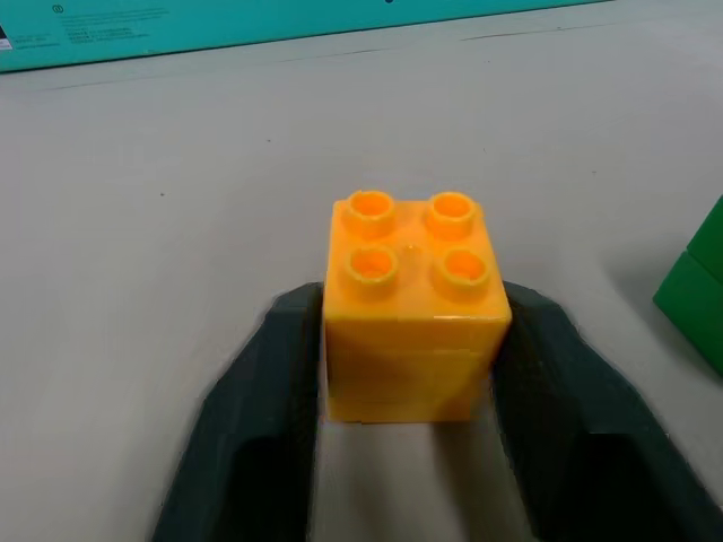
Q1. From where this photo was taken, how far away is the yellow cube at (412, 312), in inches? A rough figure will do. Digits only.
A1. 3

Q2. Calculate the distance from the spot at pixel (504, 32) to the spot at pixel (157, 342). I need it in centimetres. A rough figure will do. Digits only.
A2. 25

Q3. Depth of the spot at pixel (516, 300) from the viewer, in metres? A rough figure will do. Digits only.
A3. 0.08

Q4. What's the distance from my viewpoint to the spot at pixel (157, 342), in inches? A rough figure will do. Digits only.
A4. 4

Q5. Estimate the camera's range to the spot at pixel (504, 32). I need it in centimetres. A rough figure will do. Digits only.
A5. 25

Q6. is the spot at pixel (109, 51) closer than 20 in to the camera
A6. yes

